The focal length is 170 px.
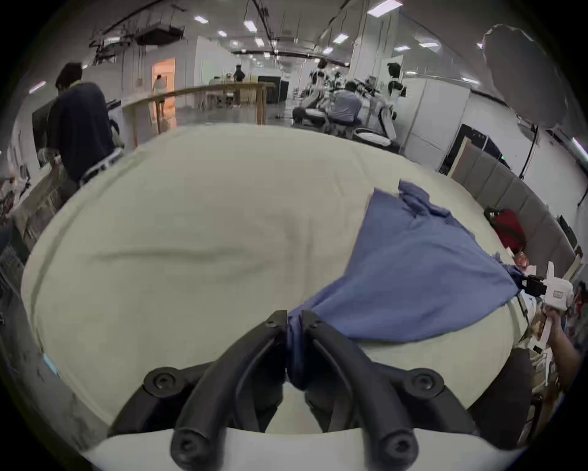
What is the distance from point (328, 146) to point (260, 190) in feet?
1.57

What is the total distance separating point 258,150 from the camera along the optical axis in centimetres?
50.5

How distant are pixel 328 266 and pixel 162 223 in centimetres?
27.0

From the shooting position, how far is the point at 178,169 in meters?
0.37

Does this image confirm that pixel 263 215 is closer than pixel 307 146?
Yes

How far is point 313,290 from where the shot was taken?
0.648ft

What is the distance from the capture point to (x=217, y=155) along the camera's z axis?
0.45 metres

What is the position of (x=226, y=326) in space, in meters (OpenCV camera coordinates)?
(-0.068, 0.090, 0.152)

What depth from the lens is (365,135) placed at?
2.08 m

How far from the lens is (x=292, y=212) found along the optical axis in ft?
0.97

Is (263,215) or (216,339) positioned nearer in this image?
(216,339)

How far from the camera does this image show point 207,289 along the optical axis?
17.5cm

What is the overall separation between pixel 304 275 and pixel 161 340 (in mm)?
183

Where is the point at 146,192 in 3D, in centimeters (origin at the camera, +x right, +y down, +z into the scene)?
(-32.6, -9.6, 28.5)

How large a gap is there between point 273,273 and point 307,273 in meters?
0.04

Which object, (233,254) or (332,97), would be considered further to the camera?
(332,97)

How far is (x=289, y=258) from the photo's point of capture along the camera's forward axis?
22.6 cm

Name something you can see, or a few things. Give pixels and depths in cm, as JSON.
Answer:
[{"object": "shirt", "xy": [411, 281], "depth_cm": 18.5}]
